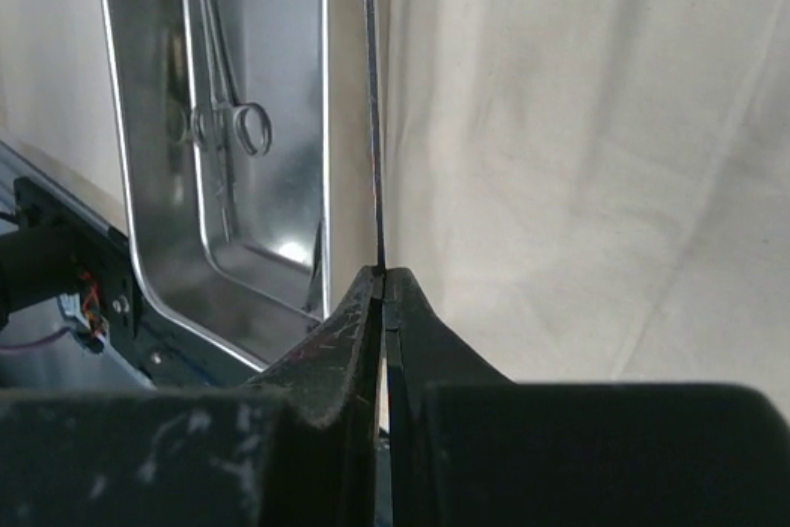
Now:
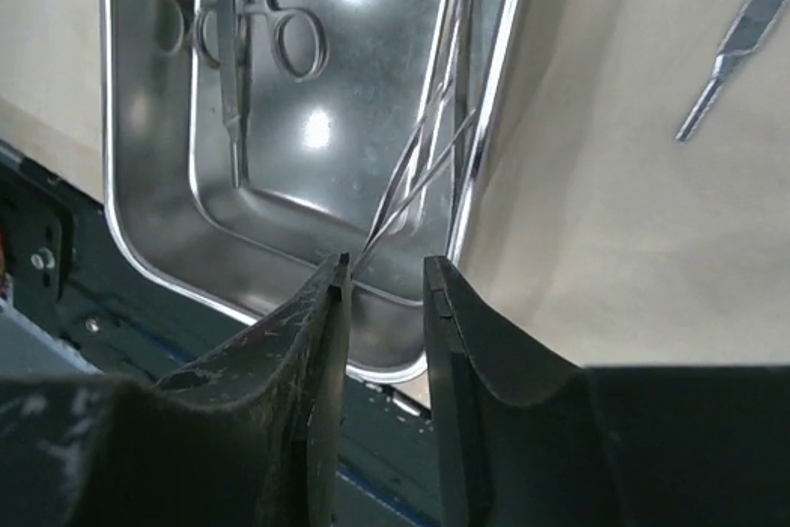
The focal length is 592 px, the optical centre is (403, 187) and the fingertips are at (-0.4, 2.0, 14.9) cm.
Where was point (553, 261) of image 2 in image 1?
[439, 292]
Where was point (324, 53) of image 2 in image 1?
[270, 135]
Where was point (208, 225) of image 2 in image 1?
[216, 273]
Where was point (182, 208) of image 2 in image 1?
[195, 260]
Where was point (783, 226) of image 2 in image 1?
[591, 254]
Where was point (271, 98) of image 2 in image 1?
[245, 171]
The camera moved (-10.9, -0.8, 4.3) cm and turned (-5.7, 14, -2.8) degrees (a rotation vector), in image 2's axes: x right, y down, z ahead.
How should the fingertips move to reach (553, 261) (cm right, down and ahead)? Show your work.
Match in image 1: (439, 292)
Lens distortion: small
Corrected for the turn = (439, 292) rotated by (5.7, -14, 2.8) degrees = (290, 231)
Parallax in x = 290 - 553 = -263 px
Pixels from centre = 290 - 403 = -113 px
Depth = (focal length · move right - pixels from centre · move ahead) / parallax = (592 · (-10.9) - (-113) · 4.3) / (-263) = (-6452.8 - (-485.9)) / (-263) = -5966.9 / (-263) = 22.7 cm
Right of the camera = (x - centre x) · depth / focal length = (553 - 403) · 22.7 / 592 = 5.8 cm
Down from the camera = (y - centre y) · depth / focal length = (261 - 187) · 22.7 / 592 = 2.8 cm
From the fingertips = (right, down, depth) - fingertips = (5.8, 2.8, 22.7) - (-0.4, 2.0, 14.9) = (6.2, 0.8, 7.8) cm
Is that point where the fingertips would close? no
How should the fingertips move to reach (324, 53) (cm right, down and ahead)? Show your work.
Match in image 1: (270, 135)
Lens distortion: small
Corrected for the turn = (270, 135) rotated by (5.7, -14, 2.8) degrees = (107, 56)
Parallax in x = 107 - 324 = -217 px
Pixels from centre = 107 - 403 = -296 px
Depth = (focal length · move right - pixels from centre · move ahead) / parallax = (592 · (-10.9) - (-296) · 4.3) / (-217) = (-6452.8 - (-1272.8)) / (-217) = -5180 / (-217) = 23.9 cm
Right of the camera = (x - centre x) · depth / focal length = (324 - 403) · 23.9 / 592 = -3.2 cm
Down from the camera = (y - centre y) · depth / focal length = (53 - 187) · 23.9 / 592 = -5.4 cm
From the fingertips = (right, down, depth) - fingertips = (-3.2, -5.4, 23.9) - (-0.4, 2.0, 14.9) = (-2.8, -7.4, 9.0) cm
Is that point where the fingertips would close? no
